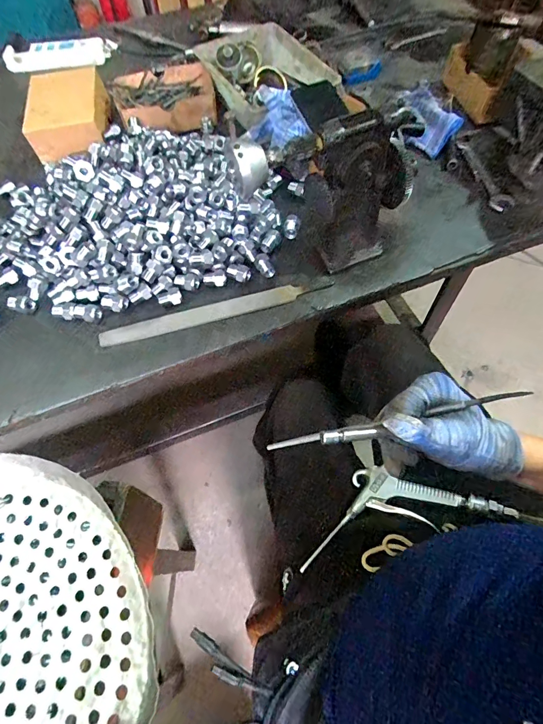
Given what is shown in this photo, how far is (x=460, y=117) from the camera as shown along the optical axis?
2.065 ft

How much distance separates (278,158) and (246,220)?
0.521 feet

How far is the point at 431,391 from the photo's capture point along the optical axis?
29.8 centimetres

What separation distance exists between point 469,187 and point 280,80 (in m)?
0.371

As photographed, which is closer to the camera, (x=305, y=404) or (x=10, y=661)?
(x=10, y=661)

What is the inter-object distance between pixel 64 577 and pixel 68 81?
78.0 cm

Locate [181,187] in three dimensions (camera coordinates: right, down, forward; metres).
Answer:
(-0.122, -0.236, 0.509)

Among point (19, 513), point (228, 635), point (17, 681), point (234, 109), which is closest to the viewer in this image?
point (17, 681)

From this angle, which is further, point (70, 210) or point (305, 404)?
point (305, 404)

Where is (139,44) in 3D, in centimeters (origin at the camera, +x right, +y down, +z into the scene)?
(-29.2, -70.4, 83.6)

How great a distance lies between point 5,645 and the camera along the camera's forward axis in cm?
37.5

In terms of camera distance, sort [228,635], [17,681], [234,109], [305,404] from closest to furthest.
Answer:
[17,681] < [305,404] < [234,109] < [228,635]

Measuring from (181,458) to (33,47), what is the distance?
96.8cm

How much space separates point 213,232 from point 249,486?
2.168 feet

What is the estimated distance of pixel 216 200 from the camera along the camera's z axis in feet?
1.643

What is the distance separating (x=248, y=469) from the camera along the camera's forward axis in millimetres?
959

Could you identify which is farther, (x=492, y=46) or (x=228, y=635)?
(x=228, y=635)

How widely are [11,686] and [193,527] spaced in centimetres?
56.2

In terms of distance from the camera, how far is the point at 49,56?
812 mm

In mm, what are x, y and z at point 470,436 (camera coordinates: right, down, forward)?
(144, 54, 274)

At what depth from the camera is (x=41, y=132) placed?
62.2 cm

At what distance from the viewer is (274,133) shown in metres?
0.601

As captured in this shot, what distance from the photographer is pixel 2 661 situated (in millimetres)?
366
